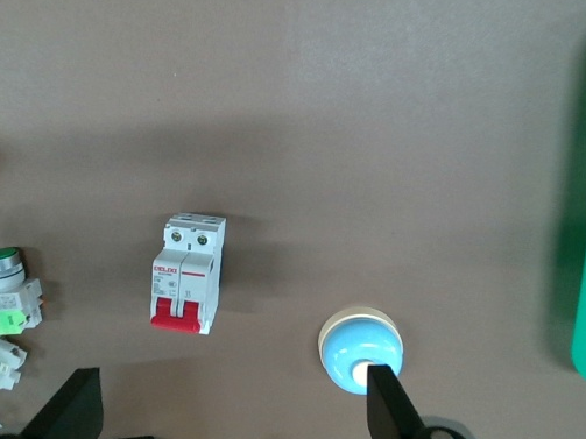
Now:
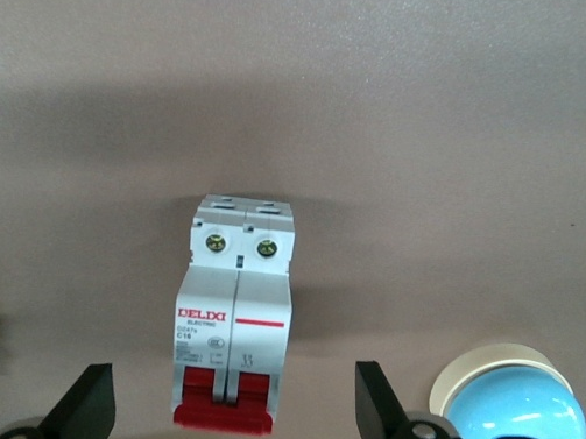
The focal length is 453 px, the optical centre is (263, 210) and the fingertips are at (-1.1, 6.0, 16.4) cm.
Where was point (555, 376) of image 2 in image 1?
[386, 325]
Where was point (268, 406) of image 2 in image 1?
[198, 318]
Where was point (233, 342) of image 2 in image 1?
[180, 284]
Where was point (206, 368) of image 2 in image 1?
[168, 298]
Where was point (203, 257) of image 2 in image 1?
[170, 244]
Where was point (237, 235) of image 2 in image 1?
[187, 233]
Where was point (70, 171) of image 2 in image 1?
[100, 194]
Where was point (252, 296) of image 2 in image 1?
[191, 262]
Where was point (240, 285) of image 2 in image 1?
[187, 257]
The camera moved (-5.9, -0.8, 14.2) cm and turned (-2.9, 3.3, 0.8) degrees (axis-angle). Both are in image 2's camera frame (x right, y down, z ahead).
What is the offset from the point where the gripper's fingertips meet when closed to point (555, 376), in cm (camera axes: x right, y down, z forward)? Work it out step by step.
Same point in image 1: (386, 325)
Lens distortion: small
Corrected for the turn = (386, 325) rotated by (2.9, -3.3, -0.8) degrees = (359, 298)
Parallax in x = 359 − 555 = -196 px
Pixels from centre = 359 − 263 = 96 px
Depth = (focal length × move right − pixels from centre × move ahead) ÷ parallax = (453 × (-5.9) − 96 × 14.2) ÷ (-196) = (-2672.7 − 1363.2) ÷ (-196) = -4035.9 ÷ (-196) = 20.6 cm
Right of the camera ≈ 13.4 cm
Down from the camera ≈ 7.7 cm
From the fingertips = (right, down, depth) − fingertips = (13.4, 7.7, 20.6) − (-1.1, 6.0, 16.4) = (14.5, 1.7, 4.2) cm
Between the fingers? no
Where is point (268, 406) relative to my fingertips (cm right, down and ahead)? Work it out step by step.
Same point in image 1: (198, 318)
Lens distortion: small
Corrected for the turn = (198, 318) rotated by (2.9, -3.3, -0.8) degrees = (173, 296)
Parallax in y = 296 − 406 = -110 px
Pixels from centre = 296 − 210 = 86 px
Depth = (focal length × move down − pixels from centre × move ahead) ÷ parallax = (453 × (-0.8) − 86 × 14.2) ÷ (-110) = (-362.4 − 1221.2) ÷ (-110) = -1583.6 ÷ (-110) = 14.4 cm
Right of the camera = (x − centre x) × depth ÷ focal length = (268 − 263) × 14.4 ÷ 453 = 0.2 cm
Down from the camera = (y − centre y) × depth ÷ focal length = (406 − 210) × 14.4 ÷ 453 = 6.2 cm
From the fingertips = (right, down, depth) − fingertips = (0.2, 6.2, 14.4) − (-1.1, 6.0, 16.4) = (1.3, 0.2, -2.0) cm
Between the fingers? yes
